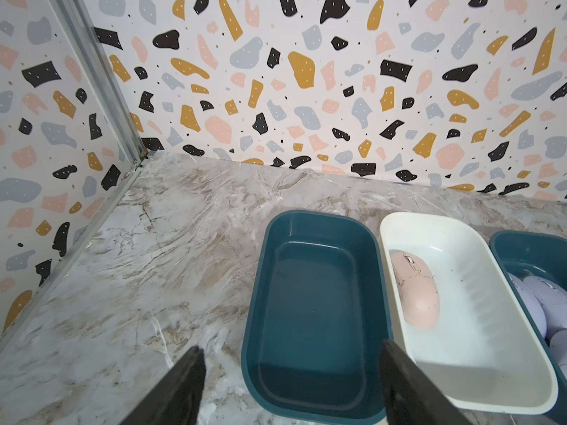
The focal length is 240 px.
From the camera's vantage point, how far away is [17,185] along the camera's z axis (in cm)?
34.8

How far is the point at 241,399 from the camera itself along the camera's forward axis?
0.27 meters

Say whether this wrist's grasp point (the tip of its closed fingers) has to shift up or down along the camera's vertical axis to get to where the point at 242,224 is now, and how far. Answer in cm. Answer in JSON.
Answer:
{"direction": "up", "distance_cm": 3.3}

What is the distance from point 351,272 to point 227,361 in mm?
212

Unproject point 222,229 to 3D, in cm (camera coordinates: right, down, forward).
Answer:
(-10.8, 2.9, 42.0)

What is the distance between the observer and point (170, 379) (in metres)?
0.07

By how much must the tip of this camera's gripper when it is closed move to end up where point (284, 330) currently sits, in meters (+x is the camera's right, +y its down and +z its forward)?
(0.000, 0.095, 0.220)

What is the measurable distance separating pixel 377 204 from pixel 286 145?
22.4 cm

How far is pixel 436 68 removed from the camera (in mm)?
398

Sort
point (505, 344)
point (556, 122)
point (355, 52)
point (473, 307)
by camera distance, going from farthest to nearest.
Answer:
point (556, 122) > point (355, 52) > point (473, 307) > point (505, 344)

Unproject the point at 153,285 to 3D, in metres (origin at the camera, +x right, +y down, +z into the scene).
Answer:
(-0.190, 0.100, 0.348)

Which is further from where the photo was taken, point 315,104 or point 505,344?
point 315,104

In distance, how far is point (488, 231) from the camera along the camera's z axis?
1.488 ft

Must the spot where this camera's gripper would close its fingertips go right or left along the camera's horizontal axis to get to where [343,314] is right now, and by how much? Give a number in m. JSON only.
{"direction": "right", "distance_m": 0.084}

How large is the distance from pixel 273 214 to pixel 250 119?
0.19 metres

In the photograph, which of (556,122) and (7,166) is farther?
(556,122)

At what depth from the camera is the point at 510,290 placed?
0.29 meters

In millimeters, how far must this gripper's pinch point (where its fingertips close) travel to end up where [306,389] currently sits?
231

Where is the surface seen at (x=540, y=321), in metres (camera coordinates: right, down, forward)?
(0.350, 0.138, 0.312)

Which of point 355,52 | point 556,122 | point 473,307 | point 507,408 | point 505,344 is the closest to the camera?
point 507,408

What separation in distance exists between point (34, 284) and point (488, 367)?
26.24 inches

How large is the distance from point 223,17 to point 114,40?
0.645 feet

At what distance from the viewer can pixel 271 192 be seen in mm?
484

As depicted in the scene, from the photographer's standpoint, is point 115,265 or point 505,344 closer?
point 505,344

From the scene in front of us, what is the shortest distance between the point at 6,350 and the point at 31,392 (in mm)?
66

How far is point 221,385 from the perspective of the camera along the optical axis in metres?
0.28

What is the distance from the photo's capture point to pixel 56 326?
30.7cm
